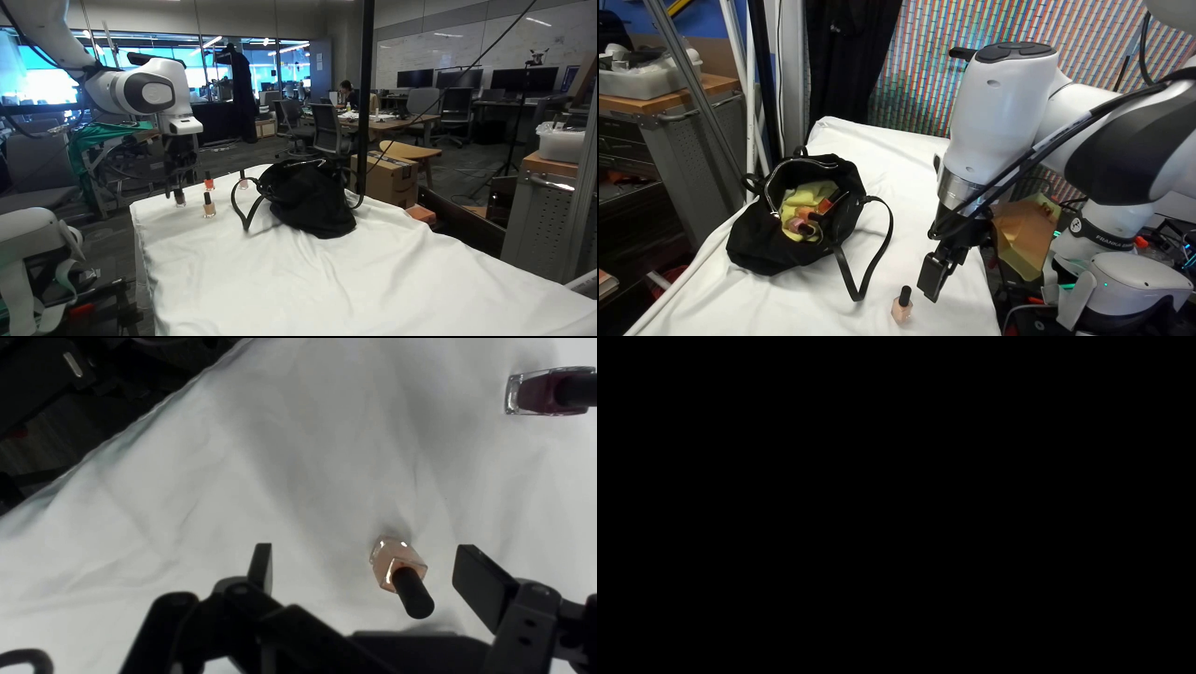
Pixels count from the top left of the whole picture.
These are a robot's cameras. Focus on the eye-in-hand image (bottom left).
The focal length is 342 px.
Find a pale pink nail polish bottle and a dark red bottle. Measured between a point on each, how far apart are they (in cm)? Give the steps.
Pale pink nail polish bottle: at (399, 562), depth ≈ 24.3 cm
Dark red bottle: at (541, 393), depth ≈ 21.4 cm
Offset in the image plane ≈ 13.6 cm
Depth offset = 24.3 - 21.4 = 2.9 cm
Straight-line distance = √(offset in the image plane² + depth offset²) = √(13.6² + 2.9²) = 13.9 cm
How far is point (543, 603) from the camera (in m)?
0.109
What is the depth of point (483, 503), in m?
0.266
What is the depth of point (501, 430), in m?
0.249
